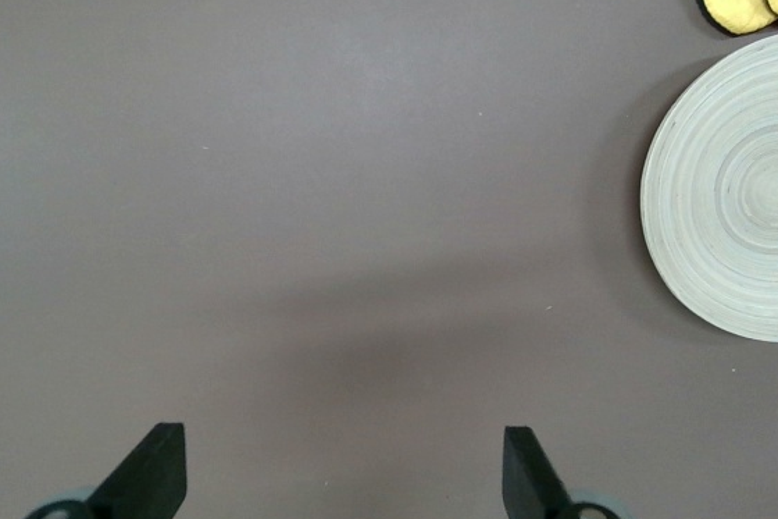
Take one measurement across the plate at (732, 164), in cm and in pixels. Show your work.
Actual span ≈ 27.1 cm
Edge pixels: (730, 56), (730, 331)
Span in the image = 331 - 56 = 275 px
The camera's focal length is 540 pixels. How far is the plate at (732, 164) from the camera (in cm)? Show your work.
Depth = focal length * actual span / span in the image = 540 * 27.1 / 275 = 53.2 cm
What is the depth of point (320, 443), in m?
0.591
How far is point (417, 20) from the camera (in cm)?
52.5
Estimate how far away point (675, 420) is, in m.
0.579
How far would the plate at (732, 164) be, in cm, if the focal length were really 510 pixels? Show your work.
Depth = focal length * actual span / span in the image = 510 * 27.1 / 275 = 50.3 cm
